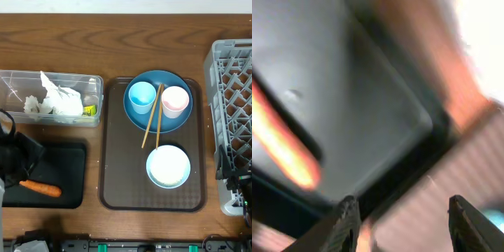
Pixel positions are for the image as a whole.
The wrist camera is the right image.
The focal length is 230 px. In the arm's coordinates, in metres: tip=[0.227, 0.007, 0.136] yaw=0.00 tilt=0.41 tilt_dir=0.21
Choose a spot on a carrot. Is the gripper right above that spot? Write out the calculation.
Carrot: pixel (267, 122)
Where the gripper would land: (341, 109)
Error right in the picture ≈ -0.063 m
Error up in the picture ≈ -0.002 m
Picture right, in the arm's axes = (cos(yaw), sin(yaw)) = (cos(0.00), sin(0.00)) = (1.000, 0.000)
Picture up, in the arm's axes = (-sin(yaw), cos(yaw)) = (0.000, 1.000)
Move = error right × picture right + error up × picture up = -0.063 × (1.000, 0.000) + (-0.002) × (0.000, 1.000) = (-0.063, -0.002) m
Target = tip + move = (0.227, 0.007) + (-0.063, -0.002) = (0.164, 0.005) m
Length of the move = √((-0.063)² + (-0.002)²) = 0.063 m
Lined up (within 0.02 m)? 0.063 ≥ 0.02, so no
